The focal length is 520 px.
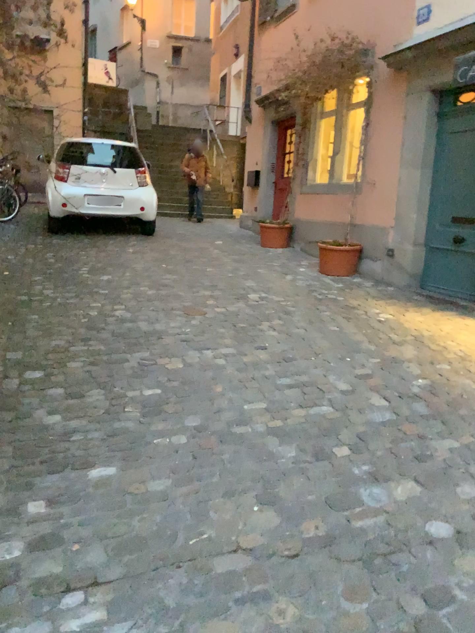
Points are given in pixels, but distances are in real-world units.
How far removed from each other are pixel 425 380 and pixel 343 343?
2.40ft

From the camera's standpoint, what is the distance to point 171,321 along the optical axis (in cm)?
412

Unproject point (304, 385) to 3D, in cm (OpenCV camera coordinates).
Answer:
(40, 45, 308)

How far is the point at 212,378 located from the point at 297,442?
0.84m

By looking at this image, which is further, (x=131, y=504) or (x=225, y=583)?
(x=131, y=504)

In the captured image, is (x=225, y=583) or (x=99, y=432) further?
(x=99, y=432)

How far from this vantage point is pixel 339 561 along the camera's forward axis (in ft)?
5.62

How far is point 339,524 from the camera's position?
6.21 feet

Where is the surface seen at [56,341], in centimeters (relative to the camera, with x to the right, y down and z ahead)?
(-123, 22, 359)

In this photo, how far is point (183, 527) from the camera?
1850mm

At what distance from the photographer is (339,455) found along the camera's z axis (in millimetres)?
2354

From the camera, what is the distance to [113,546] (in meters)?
1.74

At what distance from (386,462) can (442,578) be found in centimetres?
68

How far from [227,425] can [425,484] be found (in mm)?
943

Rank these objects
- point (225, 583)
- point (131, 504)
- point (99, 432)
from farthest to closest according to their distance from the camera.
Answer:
point (99, 432) → point (131, 504) → point (225, 583)

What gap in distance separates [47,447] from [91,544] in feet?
2.35

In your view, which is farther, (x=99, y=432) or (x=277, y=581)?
(x=99, y=432)

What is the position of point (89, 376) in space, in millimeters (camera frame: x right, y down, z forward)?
(-868, 390, 3076)

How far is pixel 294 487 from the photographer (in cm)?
211

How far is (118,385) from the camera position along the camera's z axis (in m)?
2.97

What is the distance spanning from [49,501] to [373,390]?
186cm

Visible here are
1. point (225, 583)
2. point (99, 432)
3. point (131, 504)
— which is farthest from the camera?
point (99, 432)

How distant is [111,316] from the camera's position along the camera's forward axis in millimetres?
4156
